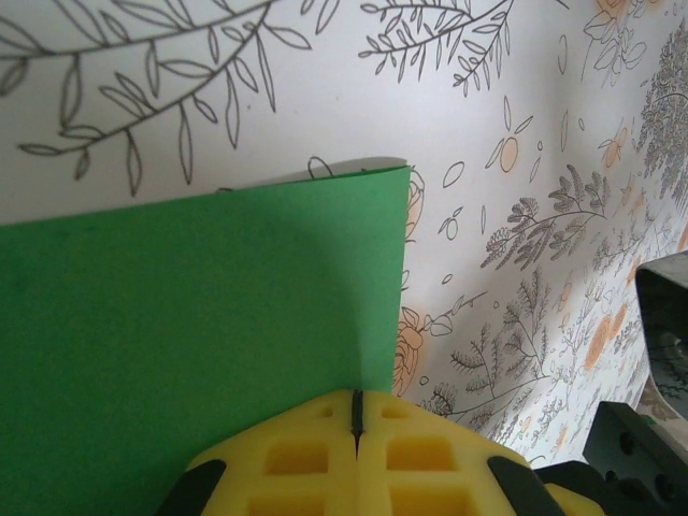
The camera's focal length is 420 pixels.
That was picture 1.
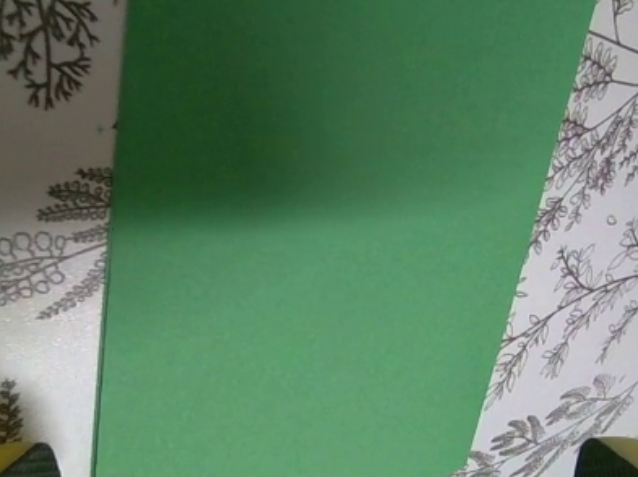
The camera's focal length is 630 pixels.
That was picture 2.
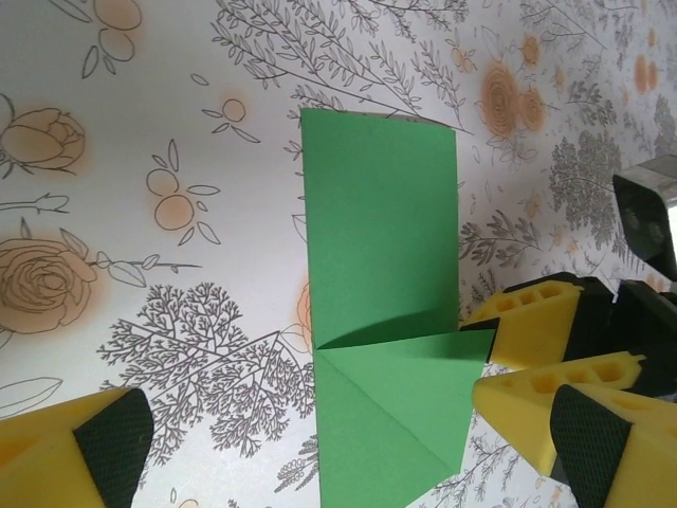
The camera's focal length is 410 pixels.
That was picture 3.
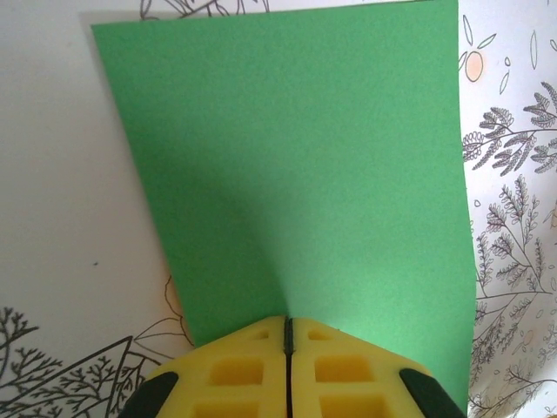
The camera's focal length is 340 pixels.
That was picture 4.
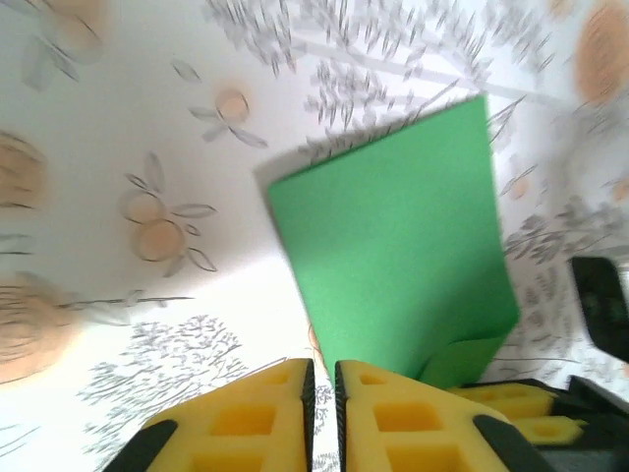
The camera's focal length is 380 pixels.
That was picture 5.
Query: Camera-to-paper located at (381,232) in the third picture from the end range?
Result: 194 mm.
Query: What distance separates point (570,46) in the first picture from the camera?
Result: 117 mm.
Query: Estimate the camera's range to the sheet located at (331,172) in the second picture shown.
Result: 110 mm.
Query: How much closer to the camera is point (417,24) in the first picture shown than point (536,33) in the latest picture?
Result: 80 mm.
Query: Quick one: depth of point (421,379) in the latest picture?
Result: 167 mm.
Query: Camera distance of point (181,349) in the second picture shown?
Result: 105 mm.
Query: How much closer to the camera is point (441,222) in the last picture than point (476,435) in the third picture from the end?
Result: 100 mm.
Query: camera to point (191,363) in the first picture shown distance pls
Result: 63 mm.
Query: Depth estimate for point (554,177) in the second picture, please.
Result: 151 mm.
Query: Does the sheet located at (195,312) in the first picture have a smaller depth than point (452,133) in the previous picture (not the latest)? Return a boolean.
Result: True
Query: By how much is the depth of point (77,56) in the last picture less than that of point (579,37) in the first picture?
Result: 32 mm.
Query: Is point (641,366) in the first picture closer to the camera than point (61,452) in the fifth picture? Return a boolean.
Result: False
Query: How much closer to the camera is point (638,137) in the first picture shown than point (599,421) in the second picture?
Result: 38 mm.
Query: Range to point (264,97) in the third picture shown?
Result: 153 mm.
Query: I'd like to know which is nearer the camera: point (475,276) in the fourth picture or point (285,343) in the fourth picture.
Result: Point (285,343) in the fourth picture.
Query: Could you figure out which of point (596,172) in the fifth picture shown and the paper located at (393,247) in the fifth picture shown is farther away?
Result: Point (596,172) in the fifth picture shown.
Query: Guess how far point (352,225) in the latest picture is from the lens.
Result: 134 mm.
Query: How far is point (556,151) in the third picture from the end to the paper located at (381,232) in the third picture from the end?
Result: 195 mm.
